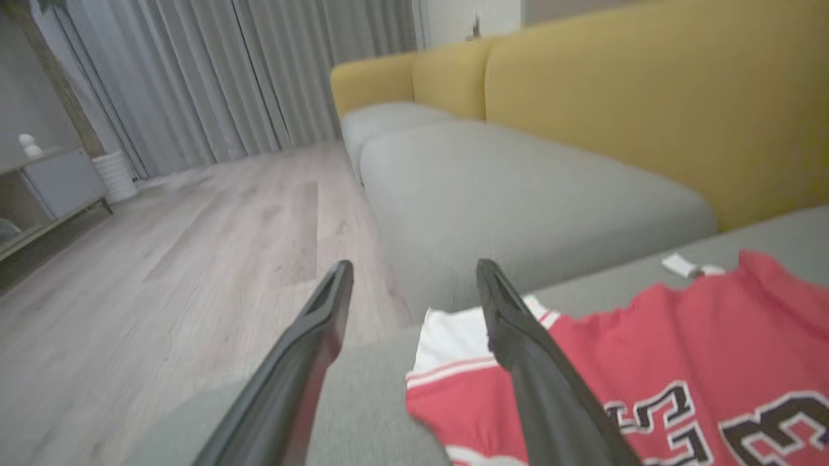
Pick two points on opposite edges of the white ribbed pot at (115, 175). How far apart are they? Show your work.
Real size ≈ 35.1 cm
Endpoints: (107, 154), (124, 200)
Size in the image = sqrt((124 - 107)^2 + (200 - 154)^2) = 49 px
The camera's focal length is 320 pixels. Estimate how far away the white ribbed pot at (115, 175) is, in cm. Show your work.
Depth = focal length * real size / size in the image = 320 * 35.1 / 49 = 229.2 cm
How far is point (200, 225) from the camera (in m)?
1.707
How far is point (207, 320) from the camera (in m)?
0.987
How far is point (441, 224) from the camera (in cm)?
58.2
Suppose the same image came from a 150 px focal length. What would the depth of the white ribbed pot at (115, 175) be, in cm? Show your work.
Depth = focal length * real size / size in the image = 150 * 35.1 / 49 = 107.4 cm
